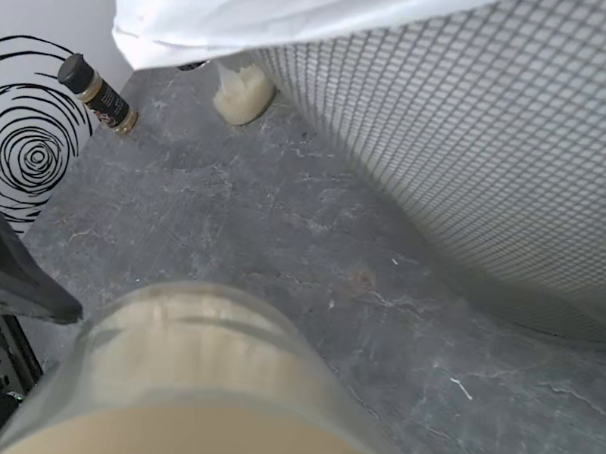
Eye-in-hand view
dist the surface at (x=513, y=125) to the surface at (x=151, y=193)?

~46.8 cm

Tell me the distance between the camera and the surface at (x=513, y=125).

~15.3 cm

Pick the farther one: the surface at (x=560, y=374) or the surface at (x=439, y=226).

the surface at (x=560, y=374)

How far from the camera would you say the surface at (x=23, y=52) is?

~64.7 cm

